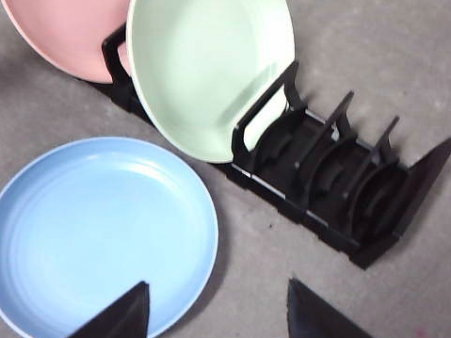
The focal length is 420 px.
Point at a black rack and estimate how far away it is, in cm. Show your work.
Position in the image: (348, 189)
Edges: (249, 110), (417, 209)
Size in the image = sqrt((417 - 249)**2 + (209 - 110)**2) = 195 px
Physical size ~ 16.3 cm
Distance = focal length * physical size / size in the image = 420 * 16.3 / 195 = 35.1 cm
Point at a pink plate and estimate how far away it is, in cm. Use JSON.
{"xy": [64, 9], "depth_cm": 43.0}
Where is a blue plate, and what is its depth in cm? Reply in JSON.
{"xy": [104, 215], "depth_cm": 39.8}
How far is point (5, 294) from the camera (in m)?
0.35
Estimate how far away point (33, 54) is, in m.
0.49
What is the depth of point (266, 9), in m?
0.43
